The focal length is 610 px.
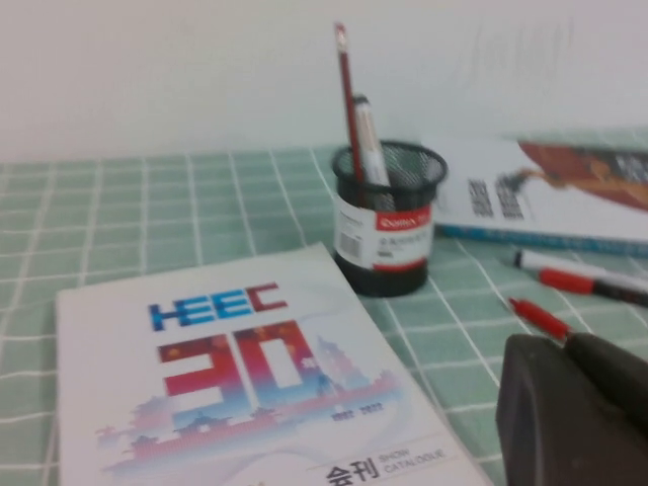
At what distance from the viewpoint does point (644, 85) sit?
802 millimetres

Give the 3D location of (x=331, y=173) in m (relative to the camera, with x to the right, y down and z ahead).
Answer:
(0.017, -0.090, 0.714)

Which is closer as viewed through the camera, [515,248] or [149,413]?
[149,413]

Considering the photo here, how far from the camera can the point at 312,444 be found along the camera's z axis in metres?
0.353

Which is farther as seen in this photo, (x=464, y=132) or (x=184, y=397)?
(x=464, y=132)

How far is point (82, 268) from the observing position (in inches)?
20.99

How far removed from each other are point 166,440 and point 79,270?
23.2 centimetres

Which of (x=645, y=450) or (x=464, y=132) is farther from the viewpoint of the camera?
(x=464, y=132)

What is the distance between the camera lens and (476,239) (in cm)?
58.6

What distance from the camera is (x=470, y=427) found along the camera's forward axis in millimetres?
392

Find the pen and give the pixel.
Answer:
(347, 90)

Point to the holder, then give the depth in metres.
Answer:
[390,217], 0.470 metres

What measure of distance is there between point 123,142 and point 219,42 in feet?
0.539

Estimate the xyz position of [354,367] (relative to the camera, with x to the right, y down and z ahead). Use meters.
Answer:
(0.025, 0.078, 0.410)

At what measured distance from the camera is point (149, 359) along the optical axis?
41.1 cm

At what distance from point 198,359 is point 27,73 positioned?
0.431 m

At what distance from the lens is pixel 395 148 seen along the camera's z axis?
0.517 metres

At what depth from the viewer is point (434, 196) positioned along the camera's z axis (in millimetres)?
483

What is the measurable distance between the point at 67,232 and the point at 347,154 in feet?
0.925
